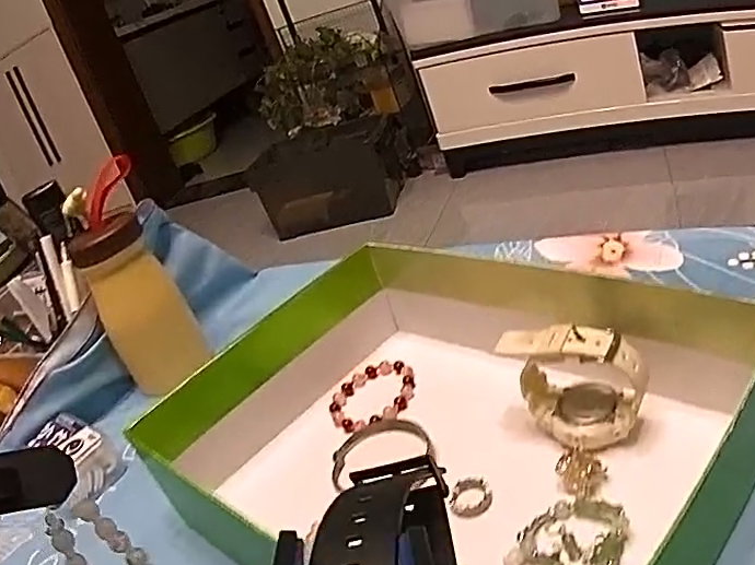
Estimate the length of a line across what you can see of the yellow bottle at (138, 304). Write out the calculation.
Real size ≈ 6.4 cm
Endpoints: (103, 324), (175, 284)
Size in the image = √((175 − 103)² + (324 − 284)²) = 82 px
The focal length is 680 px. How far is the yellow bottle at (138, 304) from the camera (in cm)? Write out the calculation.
Distance from the camera = focal length × real size / size in the image = 680 × 6.4 / 82 = 53.1 cm
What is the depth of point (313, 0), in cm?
191.3
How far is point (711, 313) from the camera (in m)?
0.279
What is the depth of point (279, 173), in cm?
182.0
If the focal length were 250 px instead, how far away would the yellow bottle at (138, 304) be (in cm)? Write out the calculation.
Distance from the camera = focal length × real size / size in the image = 250 × 6.4 / 82 = 19.5 cm
